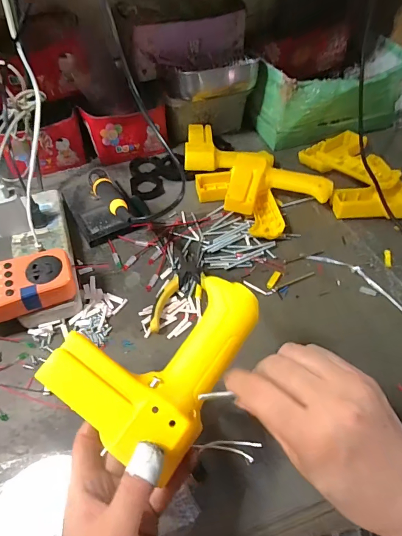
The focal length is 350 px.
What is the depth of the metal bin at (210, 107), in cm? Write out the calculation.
Edges: (164, 96), (256, 82)
True size: about 16.9 cm
Size in the image = sqrt((256 - 164)^2 + (96 - 82)^2) = 93 px
Depth = focal length * true size / size in the image = 350 * 16.9 / 93 = 63.6 cm
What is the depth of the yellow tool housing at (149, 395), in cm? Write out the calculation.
Edges: (242, 284), (121, 464)
True size: about 16.6 cm
Size in the image = sqrt((242 - 121)^2 + (464 - 284)^2) = 217 px
Depth = focal length * true size / size in the image = 350 * 16.6 / 217 = 26.8 cm
